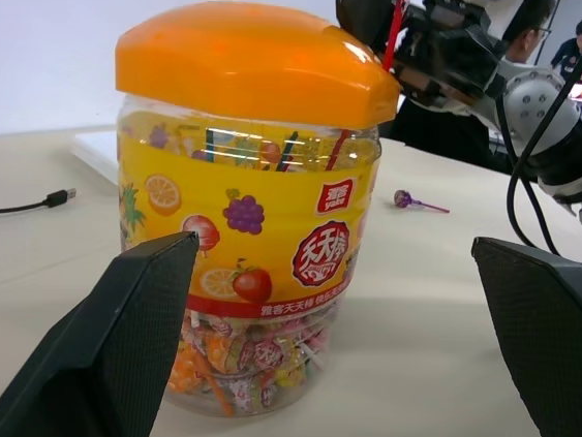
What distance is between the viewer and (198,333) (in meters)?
0.209

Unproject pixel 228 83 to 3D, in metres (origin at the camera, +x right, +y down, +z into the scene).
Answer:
(-0.022, -0.049, 0.148)

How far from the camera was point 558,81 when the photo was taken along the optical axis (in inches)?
11.09

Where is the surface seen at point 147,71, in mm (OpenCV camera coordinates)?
(-57, -58, 163)

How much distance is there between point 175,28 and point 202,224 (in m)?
0.080

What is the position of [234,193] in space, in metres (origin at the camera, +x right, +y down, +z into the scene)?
(-0.023, -0.010, 0.168)

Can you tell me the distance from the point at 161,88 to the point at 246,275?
87mm

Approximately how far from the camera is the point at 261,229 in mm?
177

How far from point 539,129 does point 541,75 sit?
40 mm

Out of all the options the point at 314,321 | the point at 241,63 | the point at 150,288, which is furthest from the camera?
the point at 314,321

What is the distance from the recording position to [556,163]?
0.986ft

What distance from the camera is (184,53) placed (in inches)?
6.07

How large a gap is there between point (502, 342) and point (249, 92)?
0.114 metres

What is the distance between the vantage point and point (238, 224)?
0.574ft

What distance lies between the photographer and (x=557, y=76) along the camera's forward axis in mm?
283

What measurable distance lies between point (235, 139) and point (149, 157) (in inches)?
1.51

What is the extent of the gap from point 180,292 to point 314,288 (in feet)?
0.395

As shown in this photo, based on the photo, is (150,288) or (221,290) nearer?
(150,288)

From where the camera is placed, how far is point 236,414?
0.791 ft

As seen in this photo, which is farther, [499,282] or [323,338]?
[323,338]

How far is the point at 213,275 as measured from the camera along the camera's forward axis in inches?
7.38

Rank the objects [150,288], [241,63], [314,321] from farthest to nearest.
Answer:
[314,321], [241,63], [150,288]
